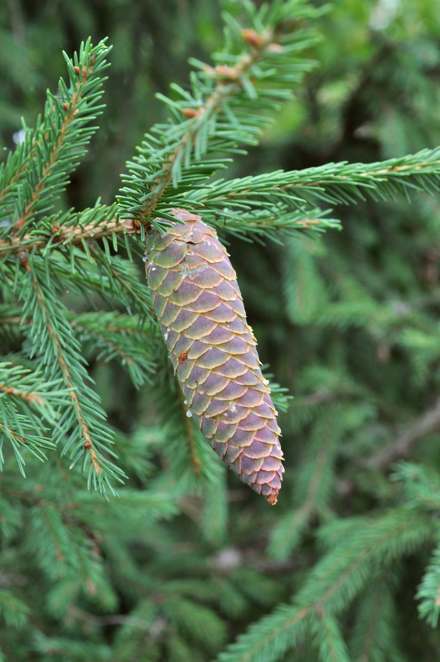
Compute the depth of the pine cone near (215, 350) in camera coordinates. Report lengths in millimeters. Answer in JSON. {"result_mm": 263}
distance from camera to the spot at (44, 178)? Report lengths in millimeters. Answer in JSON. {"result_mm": 286}
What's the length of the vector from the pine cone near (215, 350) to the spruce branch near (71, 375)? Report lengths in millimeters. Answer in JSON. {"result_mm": 63}
